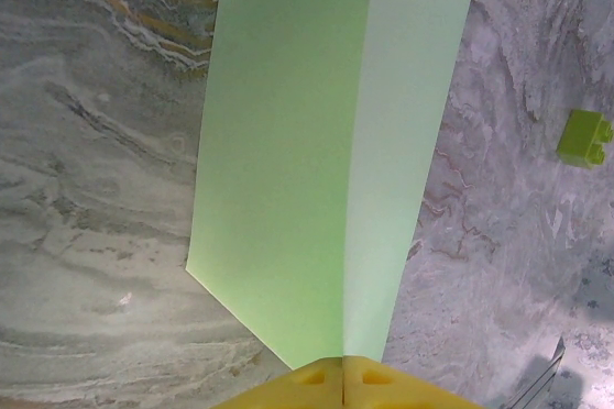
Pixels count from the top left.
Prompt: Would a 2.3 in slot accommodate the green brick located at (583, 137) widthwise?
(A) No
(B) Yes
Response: B

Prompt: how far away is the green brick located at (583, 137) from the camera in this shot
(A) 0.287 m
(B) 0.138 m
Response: A

